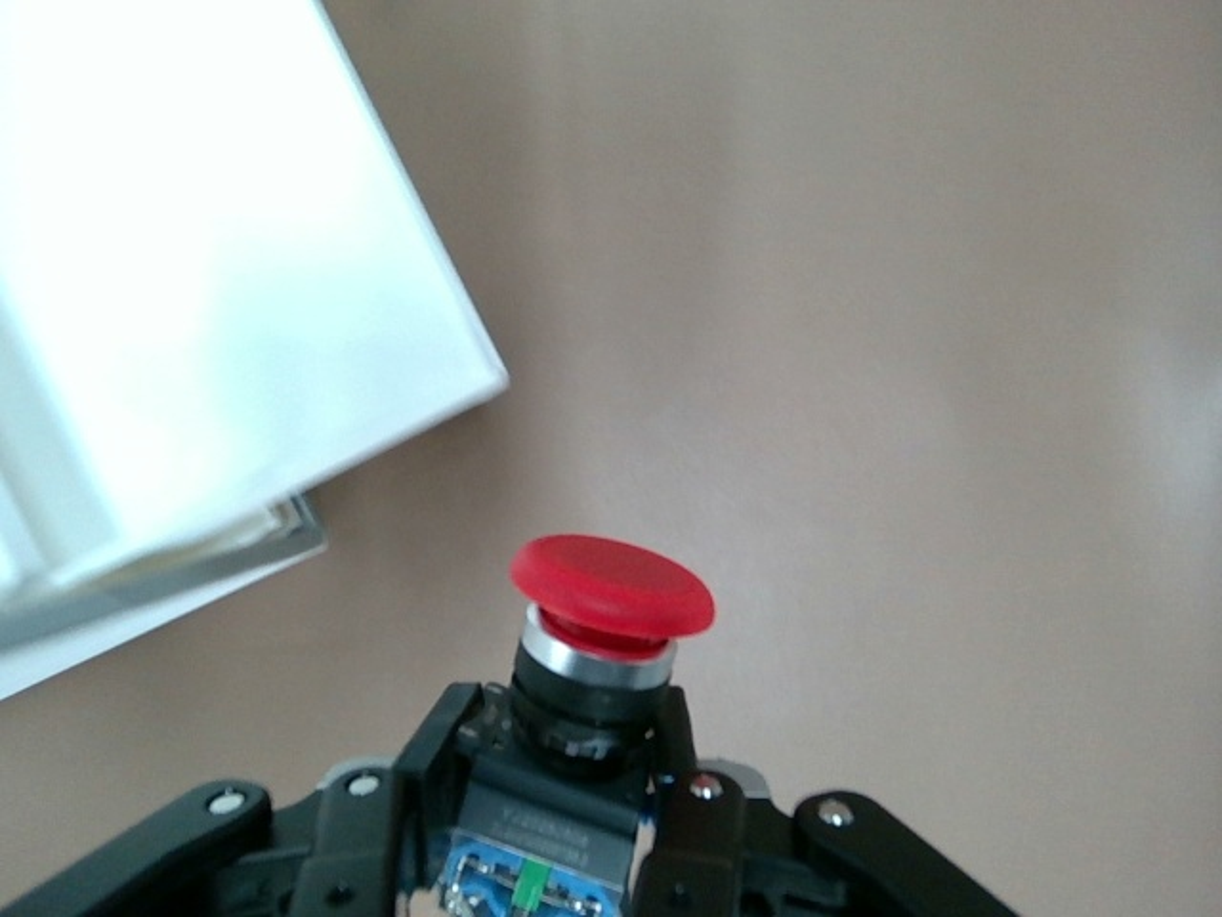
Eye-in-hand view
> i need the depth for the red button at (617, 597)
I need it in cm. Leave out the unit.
13.1
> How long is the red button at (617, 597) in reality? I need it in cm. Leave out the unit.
3.8
